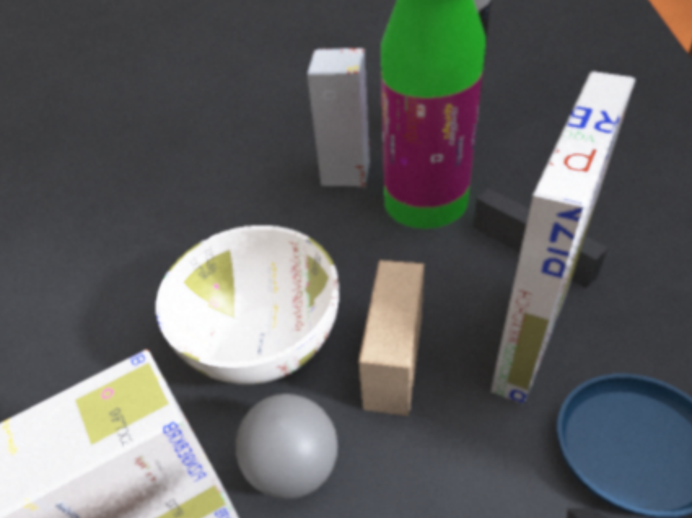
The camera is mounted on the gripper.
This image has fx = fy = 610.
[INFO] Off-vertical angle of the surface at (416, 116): 0 degrees
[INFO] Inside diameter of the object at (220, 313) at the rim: 0.077 metres
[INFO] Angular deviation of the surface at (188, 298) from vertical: 24 degrees
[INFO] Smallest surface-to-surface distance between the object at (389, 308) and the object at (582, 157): 0.033 metres
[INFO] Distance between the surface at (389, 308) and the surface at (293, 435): 0.068 metres
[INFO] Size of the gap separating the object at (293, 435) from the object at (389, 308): 0.020 metres
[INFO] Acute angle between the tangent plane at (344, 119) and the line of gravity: 0 degrees
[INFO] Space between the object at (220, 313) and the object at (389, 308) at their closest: 0.015 metres
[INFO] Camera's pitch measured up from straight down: 44 degrees
